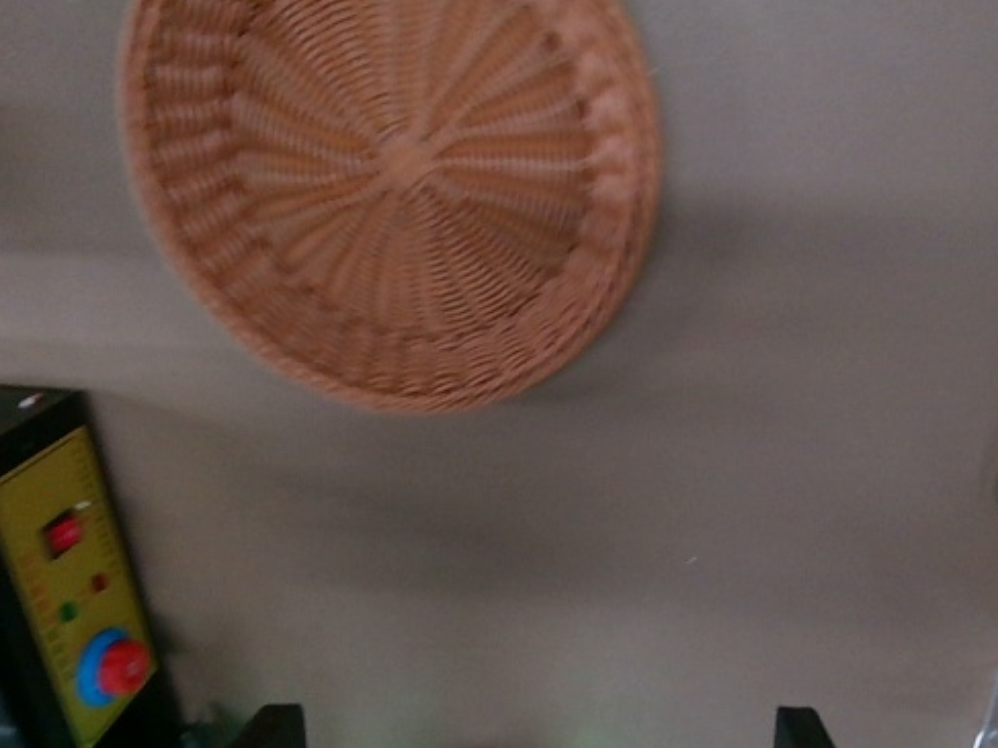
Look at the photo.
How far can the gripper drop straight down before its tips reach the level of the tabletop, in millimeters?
383 mm.

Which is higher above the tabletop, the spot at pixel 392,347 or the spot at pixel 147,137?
The spot at pixel 147,137.

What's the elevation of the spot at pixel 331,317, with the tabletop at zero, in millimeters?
22 mm.

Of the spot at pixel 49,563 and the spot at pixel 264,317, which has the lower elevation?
The spot at pixel 264,317.

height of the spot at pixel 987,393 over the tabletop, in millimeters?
0 mm.

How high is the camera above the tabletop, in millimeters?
502 mm.

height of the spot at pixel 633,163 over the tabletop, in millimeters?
49 mm.

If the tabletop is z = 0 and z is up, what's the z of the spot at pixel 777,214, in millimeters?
0 mm.

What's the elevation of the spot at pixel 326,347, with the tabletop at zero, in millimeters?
40 mm.

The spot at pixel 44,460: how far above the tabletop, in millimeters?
59 mm.

